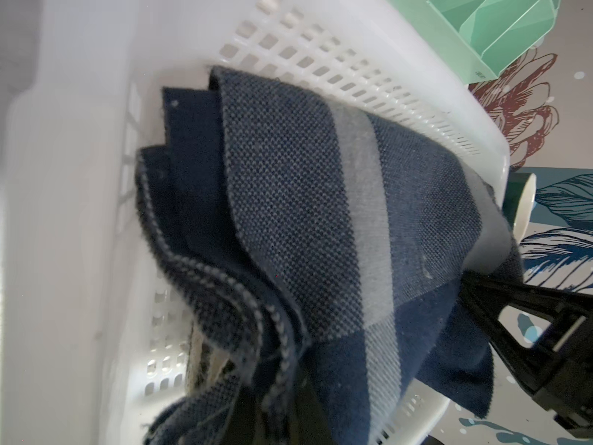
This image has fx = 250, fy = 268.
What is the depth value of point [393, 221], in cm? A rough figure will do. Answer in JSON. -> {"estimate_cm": 12}
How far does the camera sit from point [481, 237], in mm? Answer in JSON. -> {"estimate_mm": 182}
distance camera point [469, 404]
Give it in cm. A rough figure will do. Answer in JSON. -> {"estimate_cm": 21}
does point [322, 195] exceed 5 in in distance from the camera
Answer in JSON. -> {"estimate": false}
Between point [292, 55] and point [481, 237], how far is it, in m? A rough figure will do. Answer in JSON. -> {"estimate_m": 0.17}
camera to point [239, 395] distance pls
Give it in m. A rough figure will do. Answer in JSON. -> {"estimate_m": 0.07}
